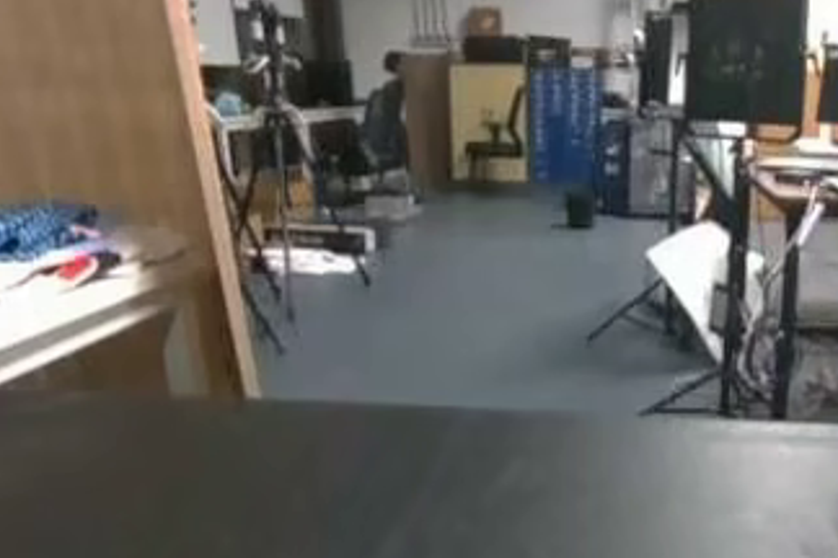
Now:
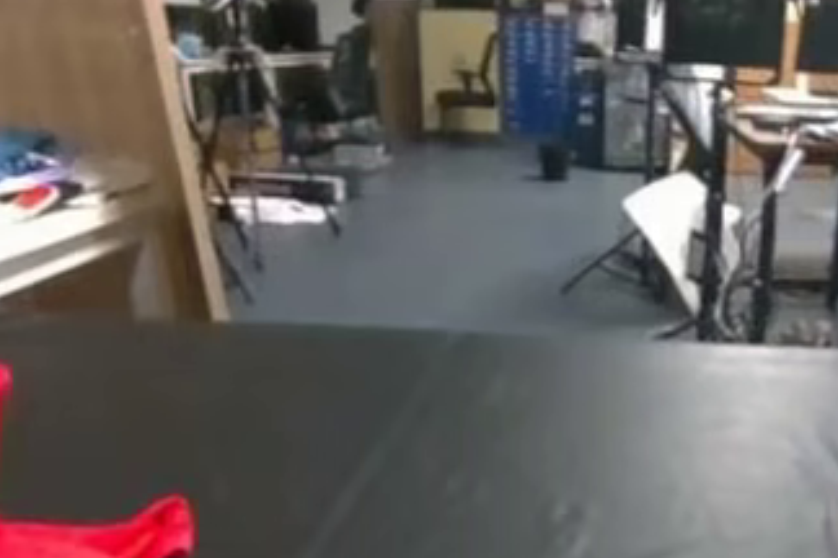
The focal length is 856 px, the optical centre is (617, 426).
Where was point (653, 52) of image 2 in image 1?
[675, 107]
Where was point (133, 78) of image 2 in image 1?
[171, 149]
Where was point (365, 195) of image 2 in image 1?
[395, 244]
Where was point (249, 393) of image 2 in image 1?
[271, 477]
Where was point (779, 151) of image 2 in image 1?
[801, 205]
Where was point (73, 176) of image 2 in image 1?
[112, 247]
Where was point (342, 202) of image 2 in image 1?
[372, 252]
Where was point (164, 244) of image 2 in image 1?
[197, 308]
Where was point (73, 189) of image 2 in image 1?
[112, 260]
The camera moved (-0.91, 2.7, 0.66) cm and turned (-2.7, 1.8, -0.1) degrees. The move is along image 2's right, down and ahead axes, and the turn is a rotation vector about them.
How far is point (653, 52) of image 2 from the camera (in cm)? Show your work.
In image 1: (675, 107)
Lens distortion: small
Corrected for the turn = (675, 107) rotated by (2.7, -1.8, 0.1) degrees = (649, 61)
Disparity in y = 61 - 52 = 9 px, too small to triangulate
Depth by eye ~ 282.4 cm
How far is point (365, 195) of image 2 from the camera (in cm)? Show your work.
In image 1: (395, 244)
Lens distortion: small
Corrected for the turn = (395, 244) rotated by (2.7, -1.8, 0.1) degrees = (364, 199)
Disparity in y = 199 - 195 = 4 px, too small to triangulate
Depth by eye ~ 514.8 cm
